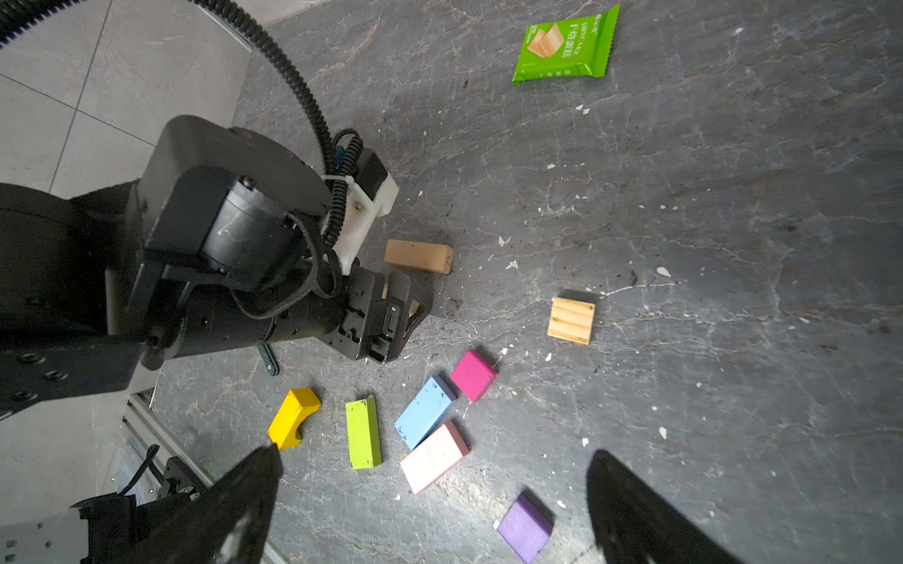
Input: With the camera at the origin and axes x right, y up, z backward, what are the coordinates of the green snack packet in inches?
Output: 4.7, 7.7, -11.0
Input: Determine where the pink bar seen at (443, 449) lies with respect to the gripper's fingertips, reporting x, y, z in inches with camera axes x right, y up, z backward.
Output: 0.4, -3.3, -7.0
